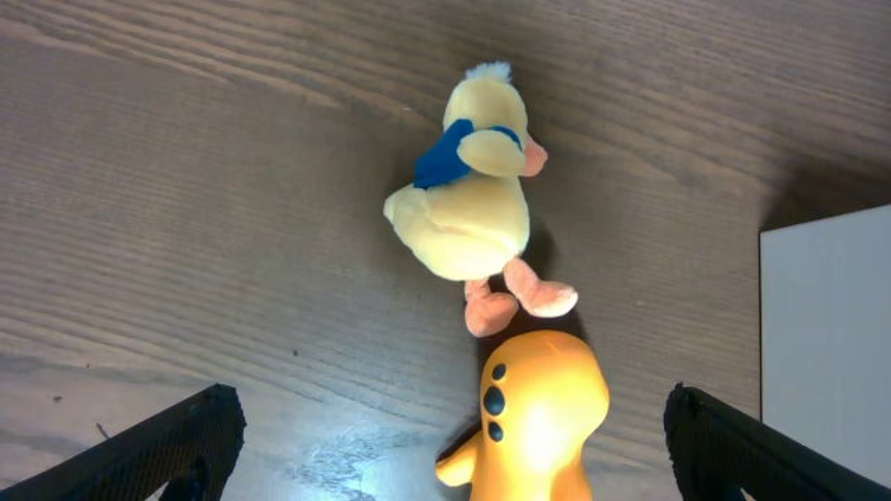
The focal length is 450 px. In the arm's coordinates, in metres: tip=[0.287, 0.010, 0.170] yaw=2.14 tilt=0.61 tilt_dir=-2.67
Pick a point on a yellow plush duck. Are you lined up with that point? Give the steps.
Yellow plush duck: at (455, 215)
Spot straight below the gripper: (425, 351)
Error right in the picture: about 0.013 m
Error up in the picture: about 0.070 m
Picture right, in the arm's axes = (cos(yaw), sin(yaw)) = (cos(2.14), sin(2.14)) = (-0.539, 0.842)
Picture up, in the arm's axes = (-sin(yaw), cos(yaw)) = (-0.842, -0.539)
Move = error right * picture right + error up * picture up = 0.013 * (-0.539, 0.842) + 0.070 * (-0.842, -0.539) = (-0.066, -0.027) m
Goal = tip + move = (0.287, 0.010) + (-0.066, -0.027) = (0.221, -0.017) m
Length of the move = sqrt((-0.066)^2 + (-0.027)^2) = 0.071 m
Lined up (within 0.02 m)? 0.071 >= 0.02, so no
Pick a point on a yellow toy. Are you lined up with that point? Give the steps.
Yellow toy: at (543, 387)
Spot straight below the gripper: (425, 351)
Error right in the picture: about 0.055 m
Error up in the picture: about -0.012 m
Picture right, in the arm's axes = (cos(yaw), sin(yaw)) = (cos(2.14), sin(2.14)) = (-0.539, 0.842)
Picture up, in the arm's axes = (-sin(yaw), cos(yaw)) = (-0.842, -0.539)
Move = error right * picture right + error up * picture up = 0.055 * (-0.539, 0.842) + (-0.012) * (-0.842, -0.539) = (-0.020, 0.053) m
Goal = tip + move = (0.287, 0.010) + (-0.020, 0.053) = (0.267, 0.063) m
Length of the move = sqrt((-0.020)^2 + 0.053^2) = 0.057 m
Lined up (within 0.02 m)? 0.057 >= 0.02, so no
